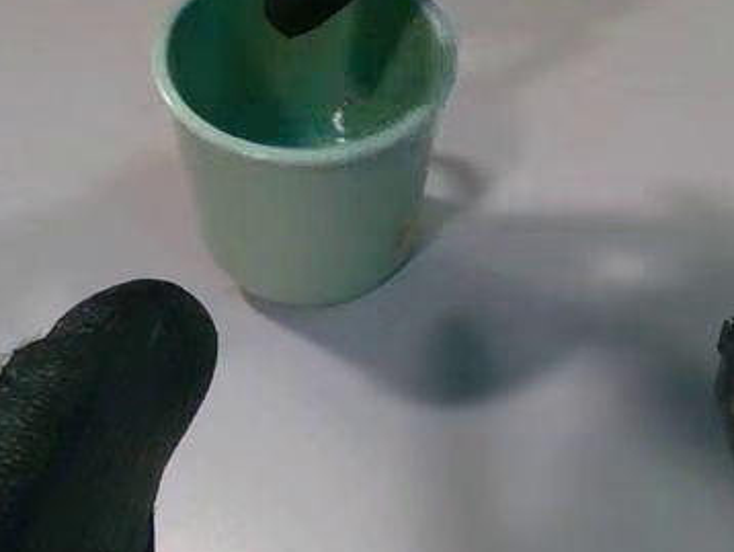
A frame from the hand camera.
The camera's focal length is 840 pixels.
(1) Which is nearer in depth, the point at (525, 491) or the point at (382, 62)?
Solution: The point at (525, 491)
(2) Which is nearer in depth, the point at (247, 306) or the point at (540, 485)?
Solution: The point at (540, 485)
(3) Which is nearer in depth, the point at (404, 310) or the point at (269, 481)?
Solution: The point at (269, 481)
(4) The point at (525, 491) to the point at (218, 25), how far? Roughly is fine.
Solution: 17 centimetres
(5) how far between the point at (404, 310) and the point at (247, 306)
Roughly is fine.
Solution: 5 centimetres
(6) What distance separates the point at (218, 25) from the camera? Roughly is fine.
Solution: 26 centimetres
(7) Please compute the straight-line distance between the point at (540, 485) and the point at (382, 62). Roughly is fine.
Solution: 14 centimetres
